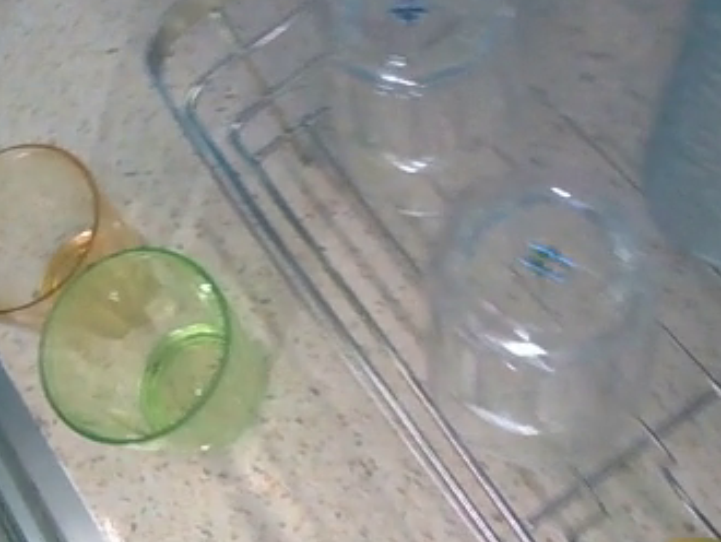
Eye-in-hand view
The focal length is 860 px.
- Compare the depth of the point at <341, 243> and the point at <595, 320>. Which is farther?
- The point at <341, 243>
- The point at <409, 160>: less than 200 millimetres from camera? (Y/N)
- N
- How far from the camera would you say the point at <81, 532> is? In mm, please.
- Approximately 362 millimetres
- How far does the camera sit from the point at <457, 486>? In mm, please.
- Approximately 339 millimetres
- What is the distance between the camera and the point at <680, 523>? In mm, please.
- Approximately 325 millimetres
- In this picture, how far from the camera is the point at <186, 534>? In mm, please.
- Approximately 354 millimetres
